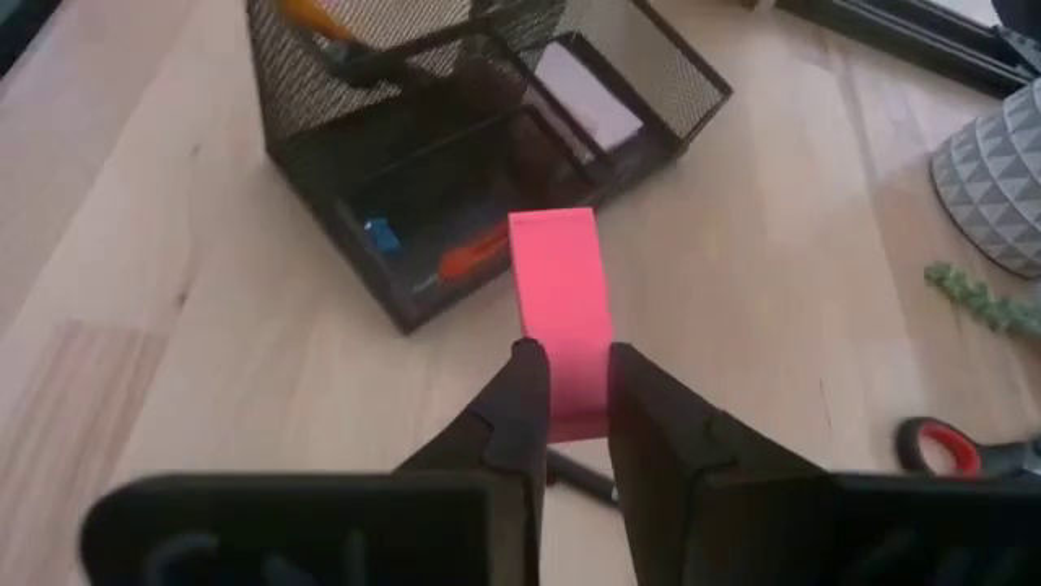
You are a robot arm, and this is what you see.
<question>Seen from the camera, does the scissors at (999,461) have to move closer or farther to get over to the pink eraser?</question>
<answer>closer</answer>
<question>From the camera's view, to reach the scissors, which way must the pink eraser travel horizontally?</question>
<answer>right</answer>
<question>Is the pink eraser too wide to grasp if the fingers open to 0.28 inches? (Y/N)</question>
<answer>Y</answer>
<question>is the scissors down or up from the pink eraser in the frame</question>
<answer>down</answer>
